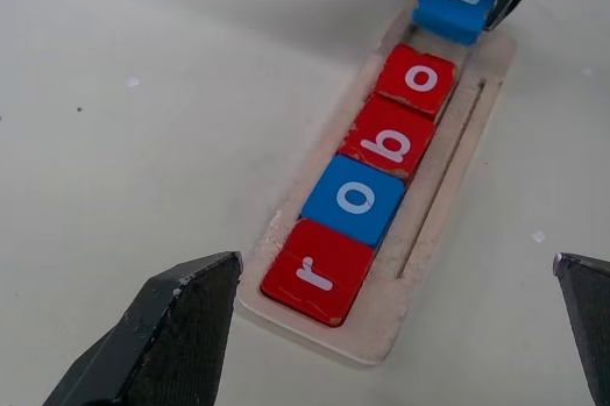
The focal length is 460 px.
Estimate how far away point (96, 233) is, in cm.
17.3
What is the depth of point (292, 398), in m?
0.15
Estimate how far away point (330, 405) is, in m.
0.15
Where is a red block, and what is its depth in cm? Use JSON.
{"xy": [317, 273], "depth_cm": 15.7}
